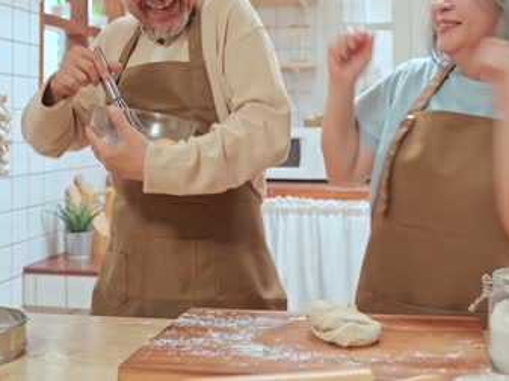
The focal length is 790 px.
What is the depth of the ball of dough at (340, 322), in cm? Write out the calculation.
Edges: (307, 319), (381, 330)
Actual span ~ 11.0 cm
Span in pixels = sqrt((381 - 307)**2 + (330 - 319)**2) = 75 px
Depth = focal length * actual span / span in pixels = 790 * 11.0 / 75 = 115.9 cm
